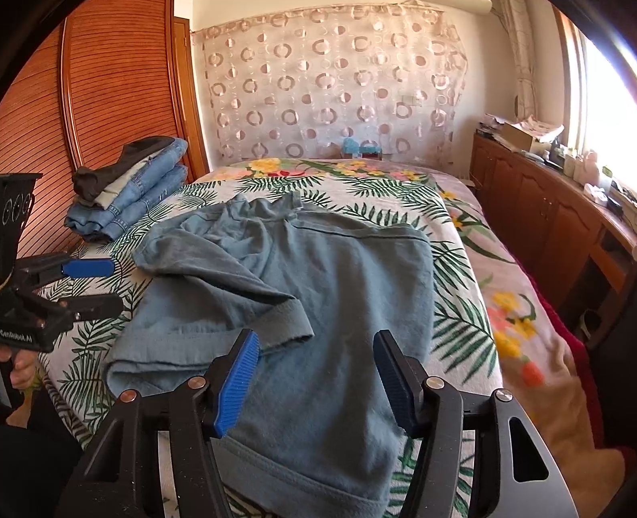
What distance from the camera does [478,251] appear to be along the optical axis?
0.652 m

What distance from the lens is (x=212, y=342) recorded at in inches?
6.07

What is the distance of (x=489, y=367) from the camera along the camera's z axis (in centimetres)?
12.7

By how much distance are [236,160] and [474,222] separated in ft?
7.072

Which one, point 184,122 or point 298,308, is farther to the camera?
point 184,122

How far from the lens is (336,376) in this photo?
13.5 cm

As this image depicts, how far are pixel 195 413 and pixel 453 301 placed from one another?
7.21 inches

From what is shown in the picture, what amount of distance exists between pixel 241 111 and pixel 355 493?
2.470 m

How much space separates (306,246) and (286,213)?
0.244ft

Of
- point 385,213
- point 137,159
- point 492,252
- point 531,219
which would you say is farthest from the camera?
point 531,219

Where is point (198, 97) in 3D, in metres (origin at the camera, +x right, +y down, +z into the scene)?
(-1.141, -1.582, 1.898)

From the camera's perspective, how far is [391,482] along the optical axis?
0.085 meters

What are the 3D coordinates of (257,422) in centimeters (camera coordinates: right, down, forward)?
(-3.5, 9.3, 12.1)

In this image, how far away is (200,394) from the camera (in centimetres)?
6.9

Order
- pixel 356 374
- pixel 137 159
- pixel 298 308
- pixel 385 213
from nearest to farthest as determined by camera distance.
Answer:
pixel 356 374
pixel 298 308
pixel 385 213
pixel 137 159

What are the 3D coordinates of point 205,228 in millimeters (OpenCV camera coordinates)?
(-137, -39, 290)

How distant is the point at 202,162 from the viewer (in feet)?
7.169

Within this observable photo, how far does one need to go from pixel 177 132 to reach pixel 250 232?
1330mm

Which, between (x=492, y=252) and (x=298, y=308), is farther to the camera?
(x=492, y=252)

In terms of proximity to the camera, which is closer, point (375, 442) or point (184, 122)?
point (375, 442)

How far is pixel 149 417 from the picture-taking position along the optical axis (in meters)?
0.059

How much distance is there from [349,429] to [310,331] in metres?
0.067

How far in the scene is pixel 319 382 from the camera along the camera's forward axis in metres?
0.135
